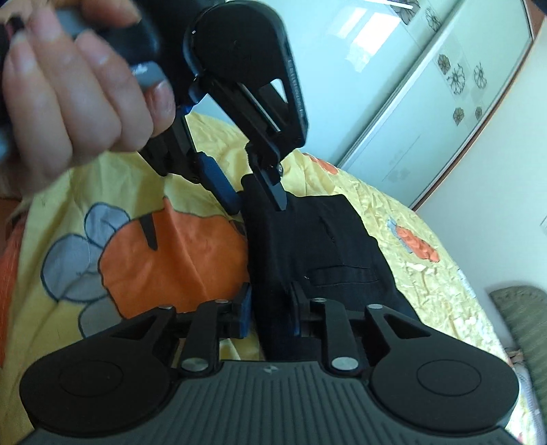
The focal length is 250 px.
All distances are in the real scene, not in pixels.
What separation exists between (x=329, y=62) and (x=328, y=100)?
0.142 m

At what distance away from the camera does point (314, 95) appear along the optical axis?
0.752 m

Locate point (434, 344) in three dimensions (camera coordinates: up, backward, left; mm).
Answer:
(-33, -57, -47)

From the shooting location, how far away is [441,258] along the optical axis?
536mm

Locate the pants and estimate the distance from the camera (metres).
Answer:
(314, 253), 0.209 metres

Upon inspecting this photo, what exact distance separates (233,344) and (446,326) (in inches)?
13.92

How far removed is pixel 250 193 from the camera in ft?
0.690

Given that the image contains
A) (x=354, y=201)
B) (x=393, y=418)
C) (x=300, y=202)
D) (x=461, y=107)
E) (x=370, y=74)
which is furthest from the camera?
(x=461, y=107)

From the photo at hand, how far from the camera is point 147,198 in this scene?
0.168 metres

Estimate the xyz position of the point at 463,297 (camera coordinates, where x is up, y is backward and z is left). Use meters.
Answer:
(-0.163, -0.469, -0.464)

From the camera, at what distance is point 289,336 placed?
128 mm

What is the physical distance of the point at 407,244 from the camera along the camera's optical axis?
1.421 ft

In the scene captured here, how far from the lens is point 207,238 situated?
0.575 ft

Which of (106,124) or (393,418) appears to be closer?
(393,418)

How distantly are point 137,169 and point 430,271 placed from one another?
484 millimetres

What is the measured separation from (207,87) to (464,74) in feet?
4.352

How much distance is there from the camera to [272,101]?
124 mm

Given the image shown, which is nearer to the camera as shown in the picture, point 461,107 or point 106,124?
point 106,124
